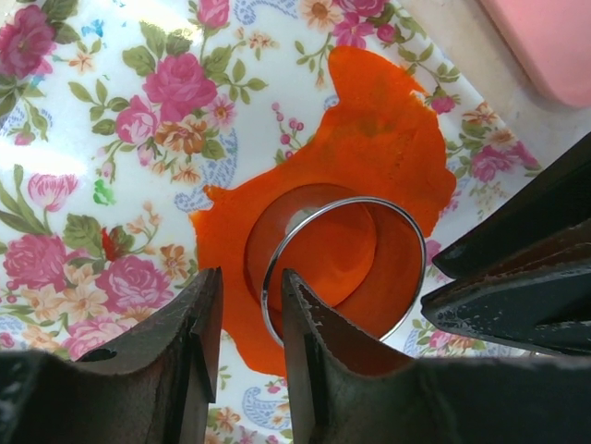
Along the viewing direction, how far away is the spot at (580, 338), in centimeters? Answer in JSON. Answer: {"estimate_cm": 13.2}
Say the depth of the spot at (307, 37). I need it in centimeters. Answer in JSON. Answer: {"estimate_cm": 16.0}
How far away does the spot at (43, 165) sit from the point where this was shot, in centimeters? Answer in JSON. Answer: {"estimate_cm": 14.3}
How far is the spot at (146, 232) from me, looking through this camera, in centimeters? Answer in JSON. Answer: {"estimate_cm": 16.4}
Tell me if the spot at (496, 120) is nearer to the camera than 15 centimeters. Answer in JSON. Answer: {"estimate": false}
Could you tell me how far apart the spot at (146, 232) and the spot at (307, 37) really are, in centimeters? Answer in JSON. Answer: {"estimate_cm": 10.3}
